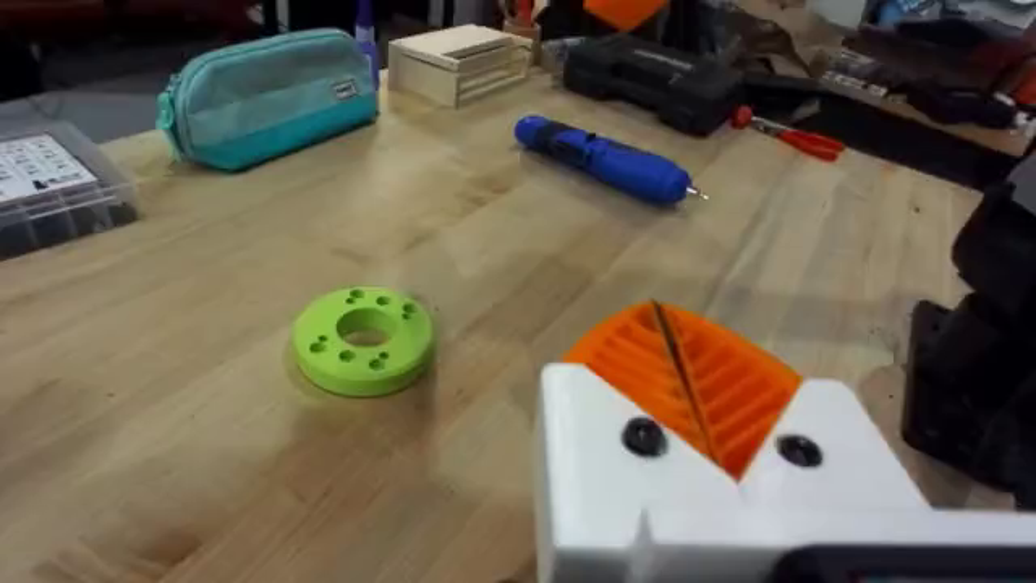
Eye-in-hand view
(1) Please compute the straight-line distance between the teal pouch @ (x=266, y=97) and the black case @ (x=664, y=73).
Solution: Roughly 20.4 inches
(2) Measure the blue screwdriver for me, longest side.
Solution: Roughly 8.3 inches
(3) Can I get the width of the blue screwdriver?
Solution: Roughly 1.8 inches
(4) In this image, which is closer: the black case or the blue screwdriver?
Solution: The blue screwdriver
